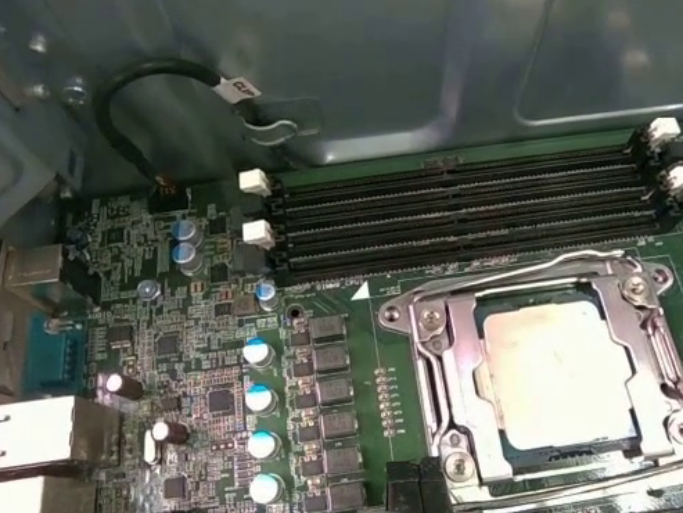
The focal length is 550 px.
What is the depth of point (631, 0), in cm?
15.9
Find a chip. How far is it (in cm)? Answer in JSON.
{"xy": [329, 327], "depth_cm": 17.8}
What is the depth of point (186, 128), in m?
0.18
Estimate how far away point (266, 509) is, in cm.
16.3
